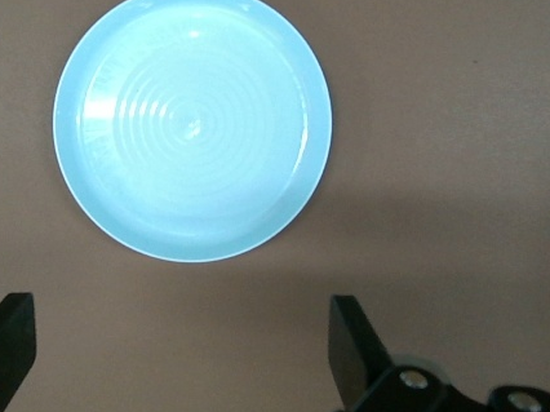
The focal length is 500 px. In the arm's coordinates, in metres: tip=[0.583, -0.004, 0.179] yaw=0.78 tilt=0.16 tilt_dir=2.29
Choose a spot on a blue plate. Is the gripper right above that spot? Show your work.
Blue plate: pixel (193, 133)
Going straight down, the gripper lands at: (196, 243)
Offset right in the image ≈ -0.002 m
Offset up in the image ≈ 0.075 m
Image right, in the arm's axes = (cos(yaw), sin(yaw)) = (cos(0.78), sin(0.78)) = (0.711, 0.703)
Image up, in the arm's axes = (-sin(yaw), cos(yaw)) = (-0.703, 0.711)
Move = offset right × image right + offset up × image up = -0.002 × (0.711, 0.703) + 0.075 × (-0.703, 0.711) = (-0.054, 0.052) m
Goal = tip + move = (0.583, -0.004) + (-0.054, 0.052) = (0.529, 0.048) m
Distance to move = √((-0.054)² + 0.052²) = 0.075 m
Lined up (within 0.02 m)? 0.075 ≥ 0.02, so no
